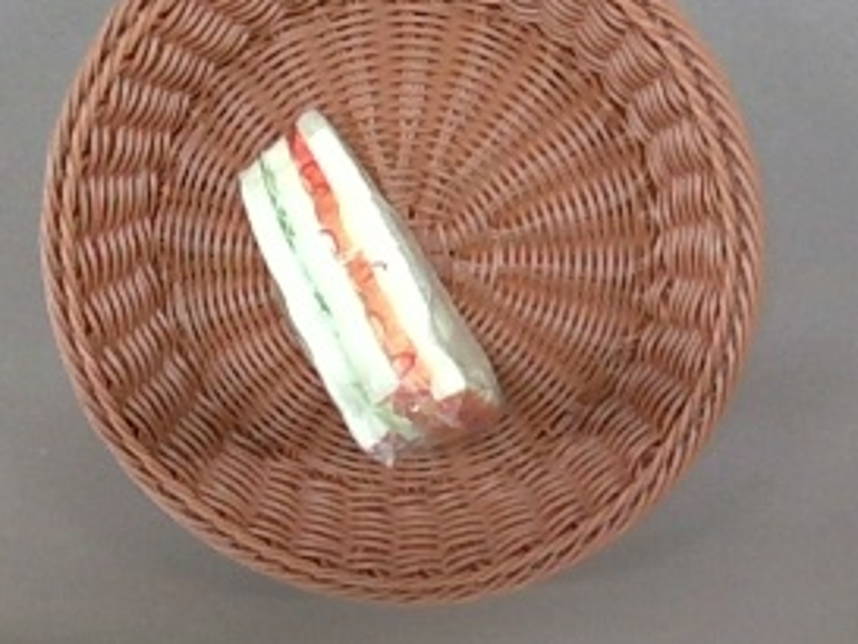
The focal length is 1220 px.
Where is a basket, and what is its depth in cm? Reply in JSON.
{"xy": [529, 102], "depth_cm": 51.3}
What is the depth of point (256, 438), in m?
0.558
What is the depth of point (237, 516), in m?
0.535
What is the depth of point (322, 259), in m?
0.473
